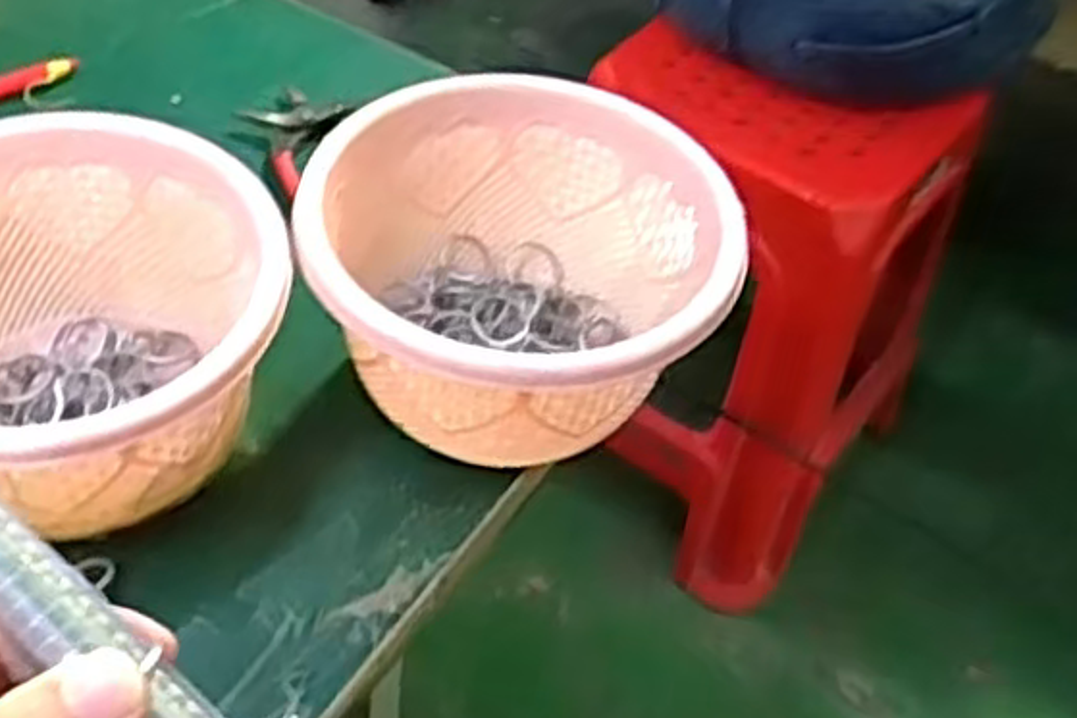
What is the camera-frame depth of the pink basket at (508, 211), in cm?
44.0
